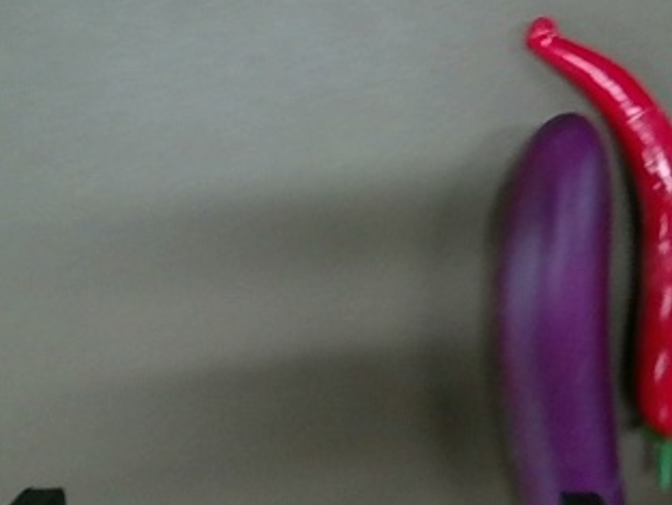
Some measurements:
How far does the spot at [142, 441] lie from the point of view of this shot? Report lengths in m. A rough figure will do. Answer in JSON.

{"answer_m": 0.32}

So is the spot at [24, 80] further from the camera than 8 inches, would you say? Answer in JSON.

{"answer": true}

